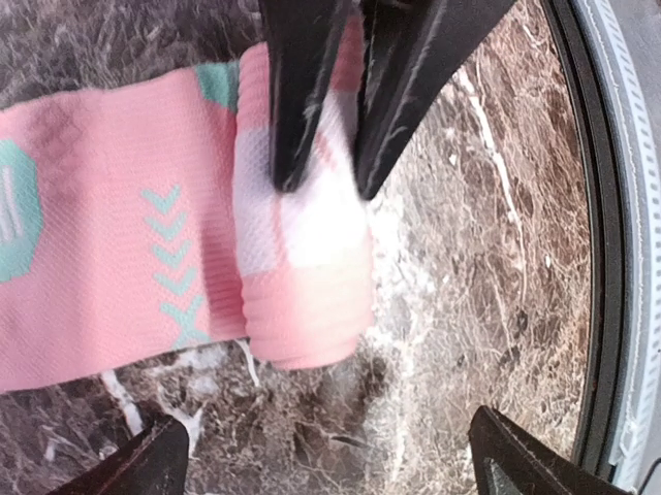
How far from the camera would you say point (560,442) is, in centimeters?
about 14.9 centimeters

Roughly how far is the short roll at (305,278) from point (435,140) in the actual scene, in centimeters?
about 8.6 centimeters

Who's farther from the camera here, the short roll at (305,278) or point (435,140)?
point (435,140)

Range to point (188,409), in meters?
about 0.102 meters

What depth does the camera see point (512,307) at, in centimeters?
about 13.8 centimeters

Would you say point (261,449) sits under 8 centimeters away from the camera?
no

